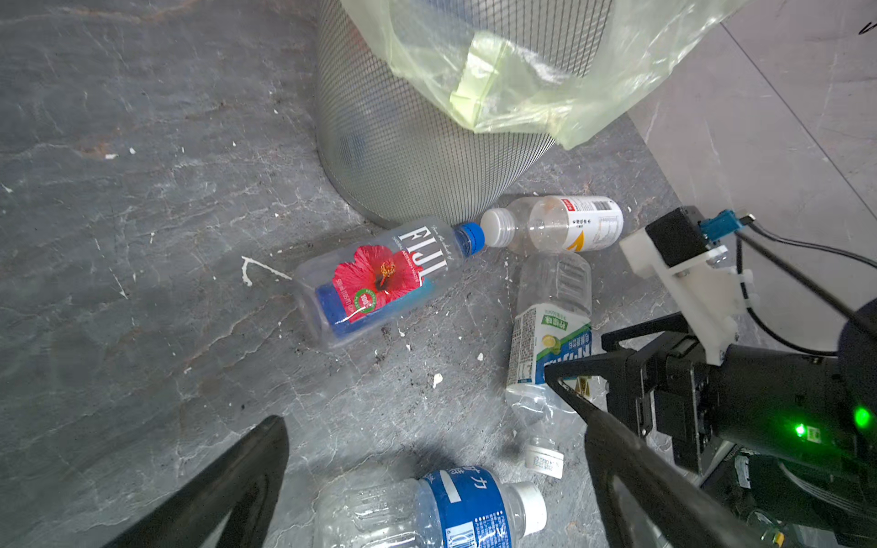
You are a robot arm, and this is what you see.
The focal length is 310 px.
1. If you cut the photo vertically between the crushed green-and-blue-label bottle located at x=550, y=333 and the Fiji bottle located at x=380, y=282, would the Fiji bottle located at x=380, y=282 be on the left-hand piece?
yes
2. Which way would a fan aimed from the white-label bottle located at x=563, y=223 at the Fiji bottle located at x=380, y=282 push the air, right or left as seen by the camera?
left
